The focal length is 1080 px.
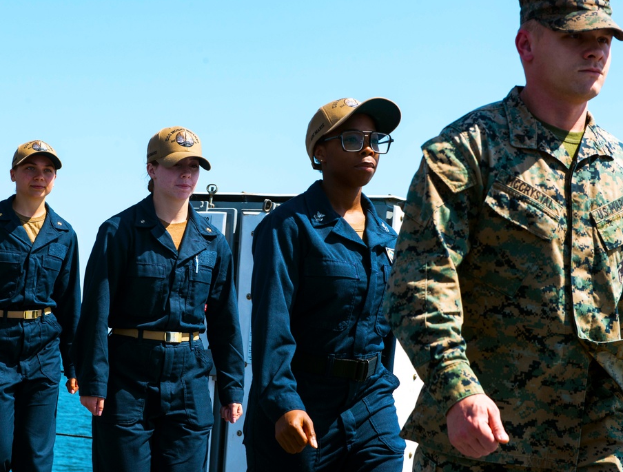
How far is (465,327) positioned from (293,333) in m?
1.58

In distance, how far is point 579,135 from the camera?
347 centimetres

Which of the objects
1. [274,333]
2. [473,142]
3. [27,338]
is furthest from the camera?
[27,338]

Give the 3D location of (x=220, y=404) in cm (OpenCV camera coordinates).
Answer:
(-64, 119, 758)

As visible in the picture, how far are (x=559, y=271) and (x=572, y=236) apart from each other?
0.12m

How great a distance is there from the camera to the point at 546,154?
133 inches

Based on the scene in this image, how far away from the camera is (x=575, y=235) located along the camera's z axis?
3.29m

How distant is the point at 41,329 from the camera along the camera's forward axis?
752 cm

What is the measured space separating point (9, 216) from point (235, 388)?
2.50 meters

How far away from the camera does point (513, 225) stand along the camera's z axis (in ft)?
10.7

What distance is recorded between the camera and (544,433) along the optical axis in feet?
10.5

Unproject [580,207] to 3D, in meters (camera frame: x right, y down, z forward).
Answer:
(0.83, -0.09, 3.32)

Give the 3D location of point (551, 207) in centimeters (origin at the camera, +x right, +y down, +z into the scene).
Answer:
(74, -9, 330)

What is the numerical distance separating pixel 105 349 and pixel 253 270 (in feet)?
4.37

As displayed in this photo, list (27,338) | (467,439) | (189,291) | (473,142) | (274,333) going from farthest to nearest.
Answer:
(27,338) → (189,291) → (274,333) → (473,142) → (467,439)

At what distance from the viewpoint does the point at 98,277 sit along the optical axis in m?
5.80

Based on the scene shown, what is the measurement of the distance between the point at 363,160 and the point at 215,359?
72.2 inches

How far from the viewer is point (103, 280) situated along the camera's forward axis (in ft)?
19.0

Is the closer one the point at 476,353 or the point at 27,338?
the point at 476,353

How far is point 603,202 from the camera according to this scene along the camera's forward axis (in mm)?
3371

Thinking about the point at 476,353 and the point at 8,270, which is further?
the point at 8,270

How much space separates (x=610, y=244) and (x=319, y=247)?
1.70 metres

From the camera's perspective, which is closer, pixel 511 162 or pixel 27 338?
pixel 511 162
